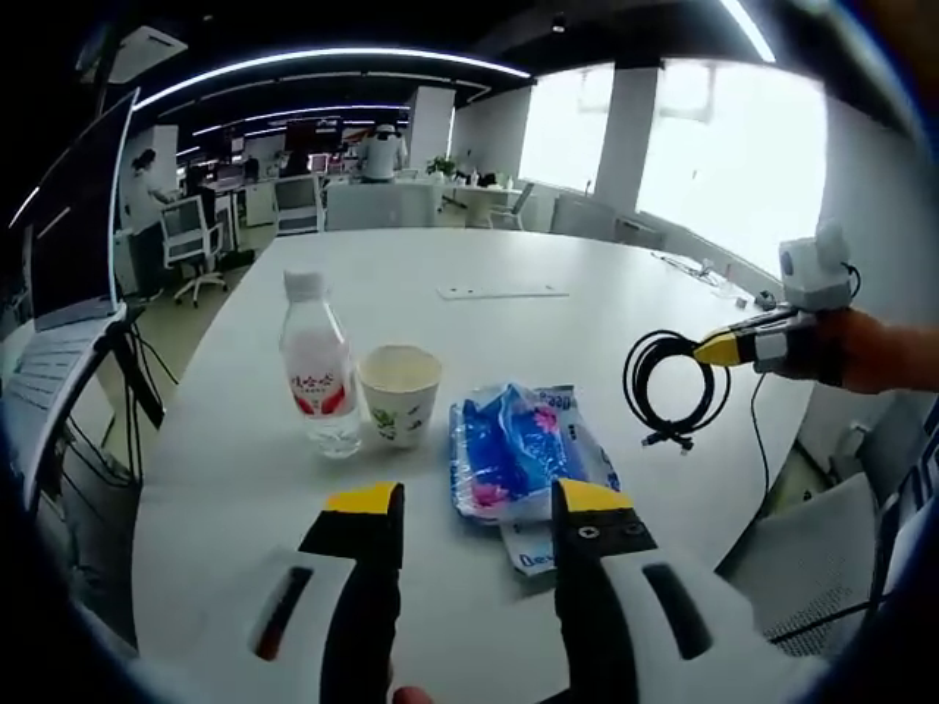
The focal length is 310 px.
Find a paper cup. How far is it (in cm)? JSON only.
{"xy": [399, 374], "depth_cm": 28.0}
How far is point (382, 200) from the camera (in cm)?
105.8
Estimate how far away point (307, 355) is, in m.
0.192
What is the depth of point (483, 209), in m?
3.672
